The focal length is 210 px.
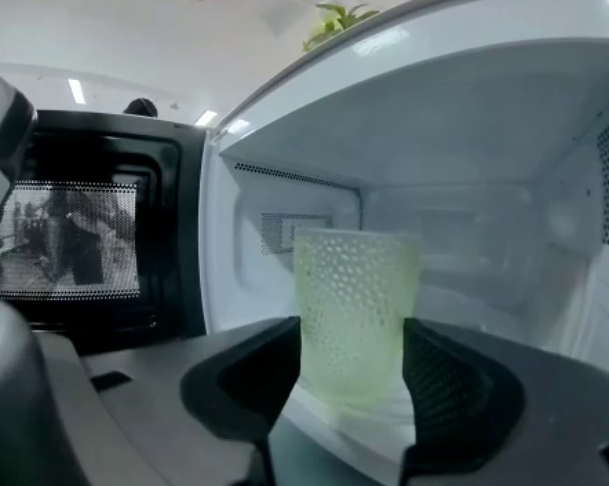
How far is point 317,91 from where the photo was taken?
0.302 ft

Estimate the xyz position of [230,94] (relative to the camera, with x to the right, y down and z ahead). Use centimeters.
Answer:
(-118.1, -210.3, 261.7)

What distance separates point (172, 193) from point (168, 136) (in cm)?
5.3

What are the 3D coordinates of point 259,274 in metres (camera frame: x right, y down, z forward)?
(-0.053, 0.037, 0.250)

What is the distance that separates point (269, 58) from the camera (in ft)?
8.386

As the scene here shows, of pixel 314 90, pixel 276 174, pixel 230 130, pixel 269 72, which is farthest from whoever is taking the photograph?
pixel 269 72

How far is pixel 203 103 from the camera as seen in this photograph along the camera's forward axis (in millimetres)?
2496

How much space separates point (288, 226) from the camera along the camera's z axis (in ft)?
0.889

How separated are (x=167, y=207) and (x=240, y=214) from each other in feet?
0.238

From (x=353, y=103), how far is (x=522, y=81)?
8.0 centimetres

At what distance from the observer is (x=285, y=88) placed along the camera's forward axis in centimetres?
11.1

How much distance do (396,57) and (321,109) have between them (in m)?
0.052

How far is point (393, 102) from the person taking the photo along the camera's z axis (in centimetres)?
8.2

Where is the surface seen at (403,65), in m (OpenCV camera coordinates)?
(0.034, -0.068, 0.056)

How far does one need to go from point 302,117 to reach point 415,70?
0.245ft

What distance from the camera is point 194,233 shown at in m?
0.204

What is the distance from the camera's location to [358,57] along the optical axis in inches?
2.72

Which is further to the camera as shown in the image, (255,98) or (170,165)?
(170,165)

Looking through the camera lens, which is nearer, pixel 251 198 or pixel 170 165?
pixel 170 165

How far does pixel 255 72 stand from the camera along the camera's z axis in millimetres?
2589

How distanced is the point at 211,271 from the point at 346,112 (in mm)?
191

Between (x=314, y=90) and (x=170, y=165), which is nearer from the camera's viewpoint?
(x=314, y=90)

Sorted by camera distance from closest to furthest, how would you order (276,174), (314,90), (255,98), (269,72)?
1. (314,90)
2. (255,98)
3. (276,174)
4. (269,72)
